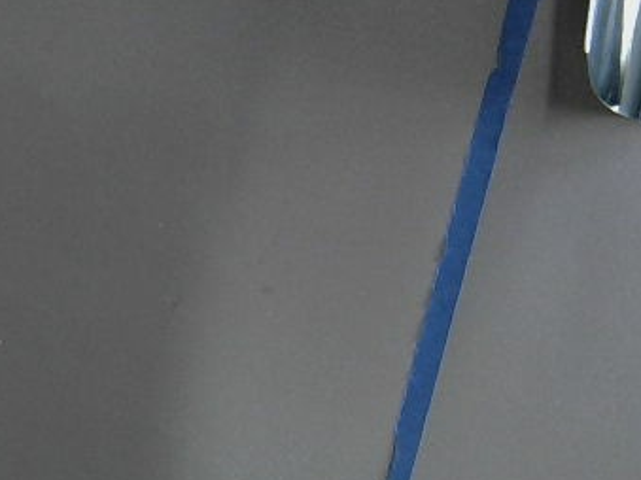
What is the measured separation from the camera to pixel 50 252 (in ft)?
1.019

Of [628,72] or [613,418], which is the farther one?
[613,418]

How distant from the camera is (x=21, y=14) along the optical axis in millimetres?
305

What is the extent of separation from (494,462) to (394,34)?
16.0cm

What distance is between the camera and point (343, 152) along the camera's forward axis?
314 mm

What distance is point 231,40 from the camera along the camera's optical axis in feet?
1.015

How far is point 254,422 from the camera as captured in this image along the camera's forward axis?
318 mm

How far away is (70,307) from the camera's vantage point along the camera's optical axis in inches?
12.29

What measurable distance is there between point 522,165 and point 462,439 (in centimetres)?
10.2

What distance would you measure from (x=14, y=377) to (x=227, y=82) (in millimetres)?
132

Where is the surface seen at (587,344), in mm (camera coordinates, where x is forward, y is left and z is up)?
(323, -97, -39)

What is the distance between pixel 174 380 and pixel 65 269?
0.057 m

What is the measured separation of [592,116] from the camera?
0.318 metres

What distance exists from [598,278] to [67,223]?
193mm

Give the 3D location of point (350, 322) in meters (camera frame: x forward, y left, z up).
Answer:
(0.318, -0.011, -0.030)

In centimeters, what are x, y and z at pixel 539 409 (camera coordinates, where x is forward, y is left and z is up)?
(32.4, -8.1, -6.2)

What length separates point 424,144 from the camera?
31.5 centimetres

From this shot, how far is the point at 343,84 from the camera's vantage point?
31.2 centimetres

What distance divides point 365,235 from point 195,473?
0.108 metres
